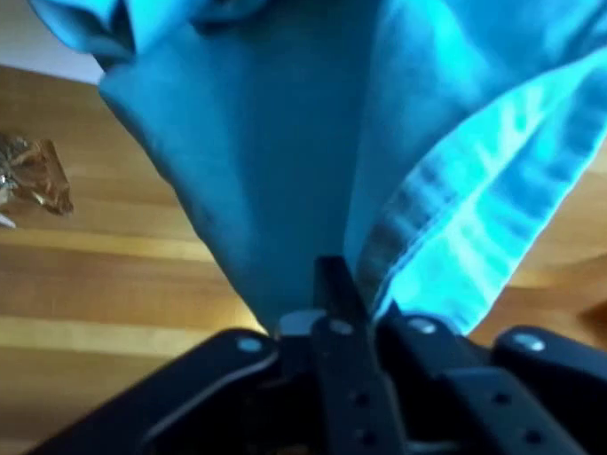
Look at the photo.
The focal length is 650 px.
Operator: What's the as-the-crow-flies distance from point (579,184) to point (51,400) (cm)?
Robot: 41.3 cm.
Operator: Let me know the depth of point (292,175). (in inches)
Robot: 6.8 in.
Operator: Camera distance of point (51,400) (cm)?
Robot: 38.2 cm.
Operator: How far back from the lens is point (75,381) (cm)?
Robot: 36.7 cm.
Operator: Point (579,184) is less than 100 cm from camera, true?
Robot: Yep.
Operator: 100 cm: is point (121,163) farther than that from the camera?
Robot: Nope.
